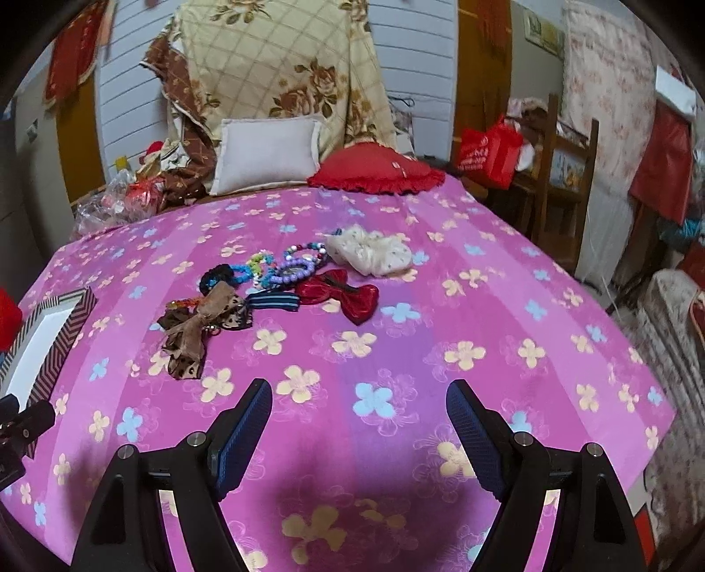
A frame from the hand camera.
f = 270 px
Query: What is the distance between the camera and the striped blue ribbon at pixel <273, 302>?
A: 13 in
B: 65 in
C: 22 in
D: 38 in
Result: A
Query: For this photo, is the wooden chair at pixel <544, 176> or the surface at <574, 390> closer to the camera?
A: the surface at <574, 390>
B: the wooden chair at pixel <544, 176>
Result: A
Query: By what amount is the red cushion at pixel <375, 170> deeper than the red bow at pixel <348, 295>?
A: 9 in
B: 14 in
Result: B
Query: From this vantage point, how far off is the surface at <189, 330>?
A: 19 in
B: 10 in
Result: B
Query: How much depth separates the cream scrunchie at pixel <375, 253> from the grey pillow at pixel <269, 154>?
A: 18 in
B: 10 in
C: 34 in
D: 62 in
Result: A
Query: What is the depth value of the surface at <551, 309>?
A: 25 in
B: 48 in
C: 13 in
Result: C
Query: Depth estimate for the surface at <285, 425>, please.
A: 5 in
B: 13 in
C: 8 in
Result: C
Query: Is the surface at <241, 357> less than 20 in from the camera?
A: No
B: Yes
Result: B
